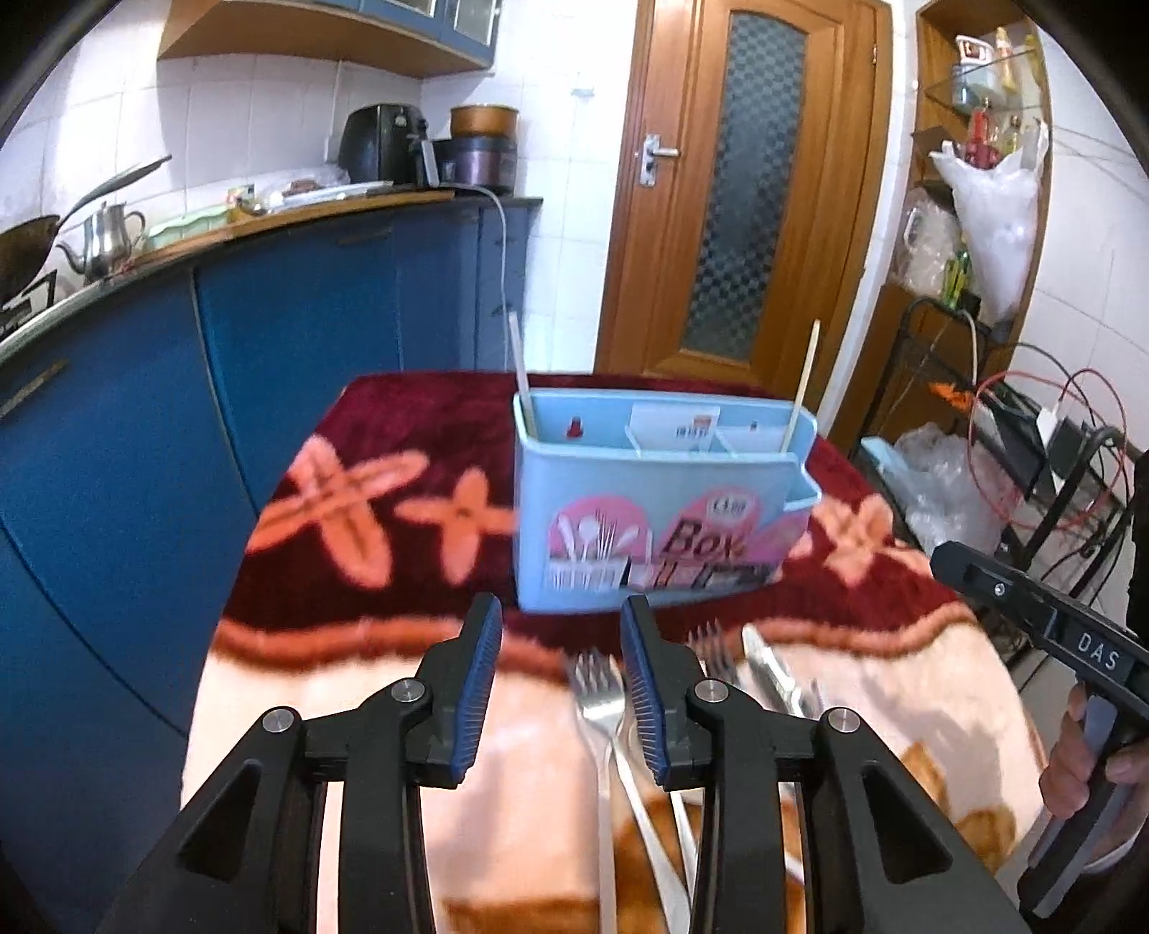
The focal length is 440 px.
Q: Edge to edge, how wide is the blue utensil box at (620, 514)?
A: Probably around 12.9 cm.
